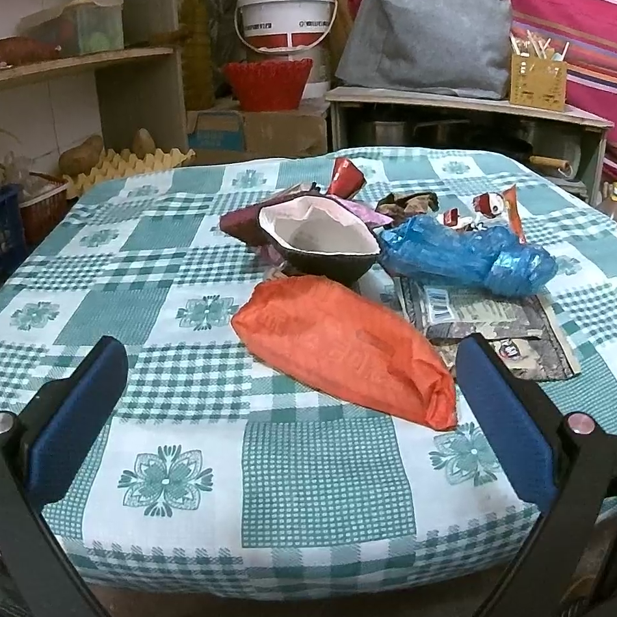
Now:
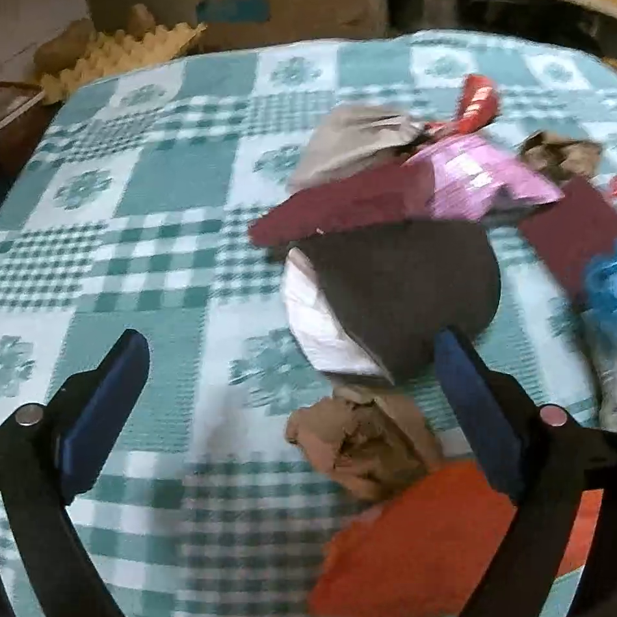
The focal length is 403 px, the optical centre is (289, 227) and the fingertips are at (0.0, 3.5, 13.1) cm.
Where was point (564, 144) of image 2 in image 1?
[405, 200]
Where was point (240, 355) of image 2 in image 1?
[184, 307]
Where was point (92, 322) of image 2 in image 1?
[100, 295]
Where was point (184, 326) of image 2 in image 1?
[155, 296]
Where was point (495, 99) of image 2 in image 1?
[357, 180]
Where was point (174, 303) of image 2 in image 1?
[152, 286]
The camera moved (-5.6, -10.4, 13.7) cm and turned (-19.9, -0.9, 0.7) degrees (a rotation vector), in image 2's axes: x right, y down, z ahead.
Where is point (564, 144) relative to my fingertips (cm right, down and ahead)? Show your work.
Same point in image 1: (405, 200)
Lens distortion: too large to triangulate
Depth by eye ≈ 21.0 cm
Right of the camera ≈ 17.6 cm
Down from the camera ≈ -5.3 cm
From the fingertips = (right, down, depth) − fingertips = (17.6, -5.3, 21.0) − (0.0, 3.5, 13.1) = (17.6, -8.8, 7.9) cm
Between the fingers? no
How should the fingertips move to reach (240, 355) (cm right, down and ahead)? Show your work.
Same point in image 1: (184, 307)
Lens distortion: small
With the camera's turn undone = (184, 307) rotated by (19.9, 0.9, -0.7) degrees = (192, 167)
Disparity in y = 167 − 355 = -188 px
Pixels from centre = 167 − 227 = -60 px
Depth = (focal length × move down − pixels from centre × move ahead) / disparity = (403 × (-10.4) − (-60) × 13.7) / (-188) = (-4191.2 − (-822)) / (-188) = -3369.2 / (-188) = 17.9 cm
Right of the camera ≈ -2.2 cm
Down from the camera ≈ 6.0 cm
From the fingertips = (right, down, depth) − fingertips = (-2.2, 6.0, 17.9) − (0.0, 3.5, 13.1) = (-2.2, 2.5, 4.8) cm
Between the fingers? no
